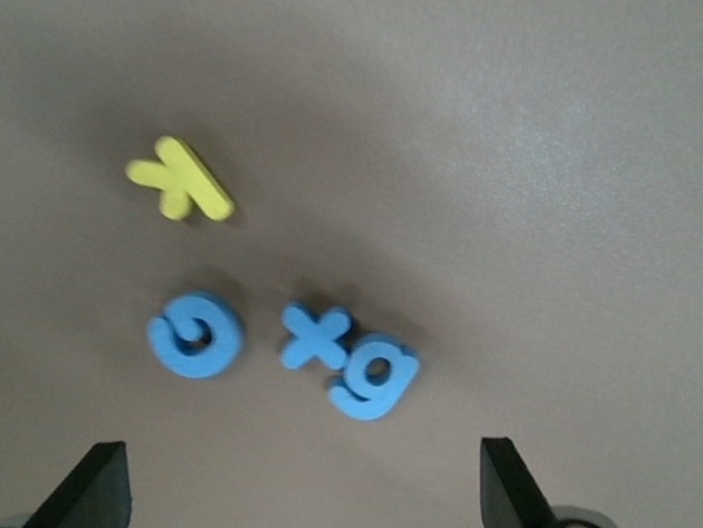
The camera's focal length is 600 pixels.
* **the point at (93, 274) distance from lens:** 9 inches
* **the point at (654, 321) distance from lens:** 9 inches
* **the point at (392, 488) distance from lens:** 10 inches
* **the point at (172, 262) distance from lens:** 9 inches
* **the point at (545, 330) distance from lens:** 9 inches
